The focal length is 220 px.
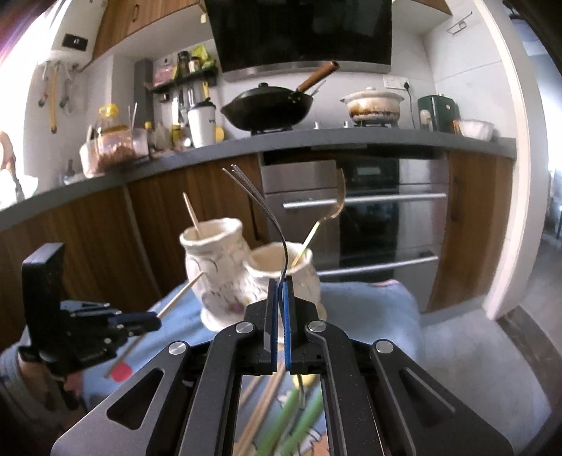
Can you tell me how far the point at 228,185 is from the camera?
579 mm

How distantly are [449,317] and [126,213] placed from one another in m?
1.395

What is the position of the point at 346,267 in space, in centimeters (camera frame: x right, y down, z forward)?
(19.7, 10.9, 63.4)

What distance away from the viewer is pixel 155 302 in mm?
699

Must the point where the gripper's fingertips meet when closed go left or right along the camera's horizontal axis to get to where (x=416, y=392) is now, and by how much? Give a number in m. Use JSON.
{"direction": "right", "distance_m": 0.042}

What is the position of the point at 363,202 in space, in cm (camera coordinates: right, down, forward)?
(21.3, -7.6, 53.3)

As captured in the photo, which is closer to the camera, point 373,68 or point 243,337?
point 243,337

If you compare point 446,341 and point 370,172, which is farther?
point 446,341

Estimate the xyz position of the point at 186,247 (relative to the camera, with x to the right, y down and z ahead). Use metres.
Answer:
(-0.112, 0.018, 0.237)

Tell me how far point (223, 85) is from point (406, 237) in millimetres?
1135

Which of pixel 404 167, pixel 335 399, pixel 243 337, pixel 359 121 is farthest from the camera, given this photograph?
pixel 359 121

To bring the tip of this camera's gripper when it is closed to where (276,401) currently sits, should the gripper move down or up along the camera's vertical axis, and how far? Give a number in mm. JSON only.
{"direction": "down", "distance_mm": 144}

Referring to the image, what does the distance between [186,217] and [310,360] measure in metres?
0.637

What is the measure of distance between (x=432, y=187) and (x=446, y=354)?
661 millimetres

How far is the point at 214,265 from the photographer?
237mm

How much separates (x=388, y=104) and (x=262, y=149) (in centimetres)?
54.7

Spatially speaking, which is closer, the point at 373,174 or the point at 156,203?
the point at 373,174

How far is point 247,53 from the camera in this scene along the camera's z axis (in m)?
0.789

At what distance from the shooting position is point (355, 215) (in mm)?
591

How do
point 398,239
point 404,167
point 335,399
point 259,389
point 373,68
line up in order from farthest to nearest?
point 373,68 → point 398,239 → point 404,167 → point 259,389 → point 335,399

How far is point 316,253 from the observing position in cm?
64.0

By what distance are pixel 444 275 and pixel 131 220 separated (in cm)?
115.9

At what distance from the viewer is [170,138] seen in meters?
0.979

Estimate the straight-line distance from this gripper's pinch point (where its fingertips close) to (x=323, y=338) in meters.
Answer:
0.059

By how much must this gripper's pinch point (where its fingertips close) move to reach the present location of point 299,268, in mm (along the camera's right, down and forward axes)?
(17, 1, 91)

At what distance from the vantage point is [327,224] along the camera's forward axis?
23.82 inches

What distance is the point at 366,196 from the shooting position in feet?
1.751
